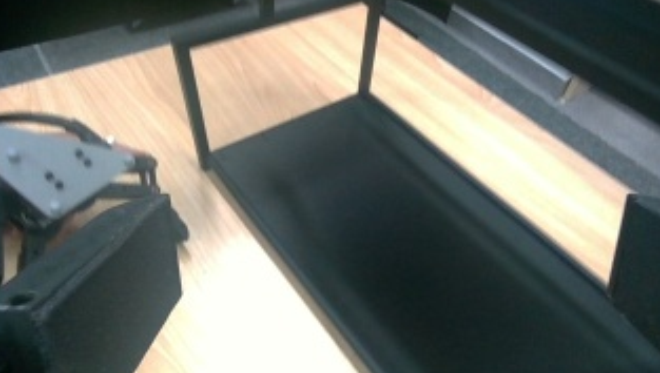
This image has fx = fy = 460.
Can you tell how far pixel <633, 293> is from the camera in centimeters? ~7.8 cm.
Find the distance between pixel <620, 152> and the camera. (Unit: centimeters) ~137.1 cm.
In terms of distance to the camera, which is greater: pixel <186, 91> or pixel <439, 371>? Pixel <186, 91>.
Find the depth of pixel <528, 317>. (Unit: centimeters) ~31.7 cm.
